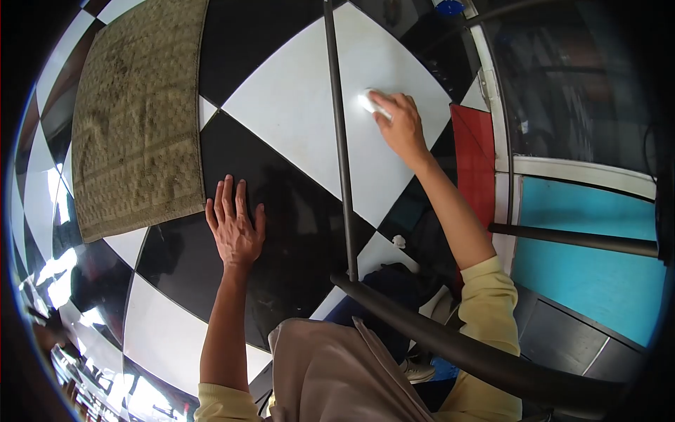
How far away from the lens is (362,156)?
42.6 cm

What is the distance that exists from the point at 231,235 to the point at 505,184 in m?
0.726

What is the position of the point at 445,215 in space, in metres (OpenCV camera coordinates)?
(0.168, 0.007, 0.320)

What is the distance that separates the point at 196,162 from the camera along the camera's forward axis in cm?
32.1

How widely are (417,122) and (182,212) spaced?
0.451m

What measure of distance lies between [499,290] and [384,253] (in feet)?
0.892

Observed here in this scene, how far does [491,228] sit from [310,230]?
0.665 metres

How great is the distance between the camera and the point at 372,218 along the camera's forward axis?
17.91 inches

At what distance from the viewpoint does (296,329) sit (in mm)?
325

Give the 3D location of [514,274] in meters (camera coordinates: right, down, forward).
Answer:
(0.581, 0.213, 0.530)

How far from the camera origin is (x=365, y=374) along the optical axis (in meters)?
0.217

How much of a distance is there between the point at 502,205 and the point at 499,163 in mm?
134

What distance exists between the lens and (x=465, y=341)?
15.5 centimetres

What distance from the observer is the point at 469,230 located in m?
0.296

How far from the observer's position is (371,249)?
0.461 metres

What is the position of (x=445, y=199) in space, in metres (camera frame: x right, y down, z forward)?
(0.166, -0.018, 0.317)

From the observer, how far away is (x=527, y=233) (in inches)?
19.94
